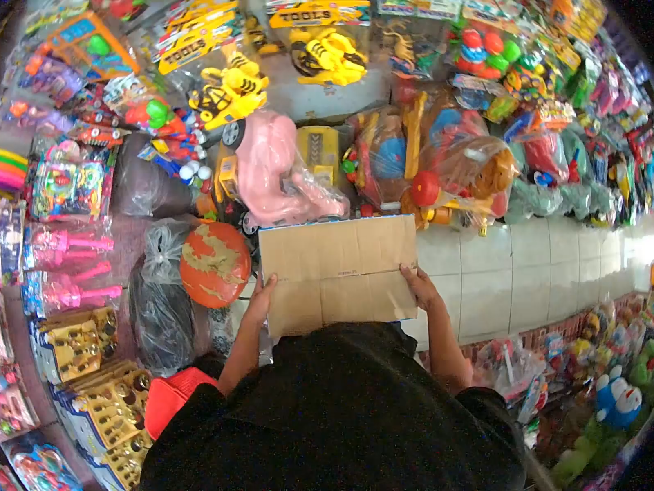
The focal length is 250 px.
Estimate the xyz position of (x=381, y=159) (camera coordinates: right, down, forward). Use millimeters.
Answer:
(256, -397, 1101)

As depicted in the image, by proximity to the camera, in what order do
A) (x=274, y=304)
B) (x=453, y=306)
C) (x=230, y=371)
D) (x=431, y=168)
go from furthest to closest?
(x=453, y=306) → (x=431, y=168) → (x=274, y=304) → (x=230, y=371)

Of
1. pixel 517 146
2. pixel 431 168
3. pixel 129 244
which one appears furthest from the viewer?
pixel 129 244

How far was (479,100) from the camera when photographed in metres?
0.72

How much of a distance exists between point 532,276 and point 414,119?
123.4 cm

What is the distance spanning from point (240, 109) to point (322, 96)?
2.566 ft

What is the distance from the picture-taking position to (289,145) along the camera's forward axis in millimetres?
977

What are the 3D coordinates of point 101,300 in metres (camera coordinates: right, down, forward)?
(-0.950, 0.229, 0.723)

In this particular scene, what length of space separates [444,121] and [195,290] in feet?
4.00

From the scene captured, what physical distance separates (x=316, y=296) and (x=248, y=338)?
18.5 cm

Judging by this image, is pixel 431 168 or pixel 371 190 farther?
pixel 371 190

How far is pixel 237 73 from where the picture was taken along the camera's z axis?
469 mm

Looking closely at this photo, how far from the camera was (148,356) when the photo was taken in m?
0.95

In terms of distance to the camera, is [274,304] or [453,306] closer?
[274,304]

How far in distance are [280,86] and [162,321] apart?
135.1 cm

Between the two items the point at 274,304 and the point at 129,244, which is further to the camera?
the point at 129,244

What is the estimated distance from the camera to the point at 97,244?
0.67 m

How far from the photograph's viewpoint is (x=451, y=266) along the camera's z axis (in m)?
1.31

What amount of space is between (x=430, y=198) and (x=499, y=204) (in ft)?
1.03

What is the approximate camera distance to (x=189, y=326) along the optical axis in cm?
119.5

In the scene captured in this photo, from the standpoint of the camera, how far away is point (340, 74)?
552 mm

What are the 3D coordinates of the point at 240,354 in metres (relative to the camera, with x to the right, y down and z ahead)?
(-0.180, 0.229, 0.472)

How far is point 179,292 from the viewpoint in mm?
1183
